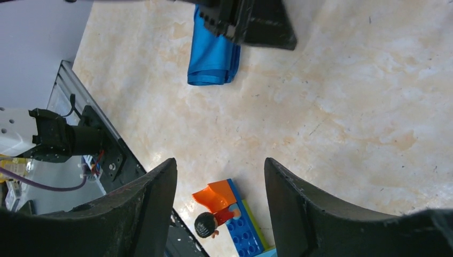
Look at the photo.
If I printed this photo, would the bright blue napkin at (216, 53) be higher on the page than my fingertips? yes
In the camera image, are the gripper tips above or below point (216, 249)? above
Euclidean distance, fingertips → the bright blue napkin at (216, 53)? 19.5cm
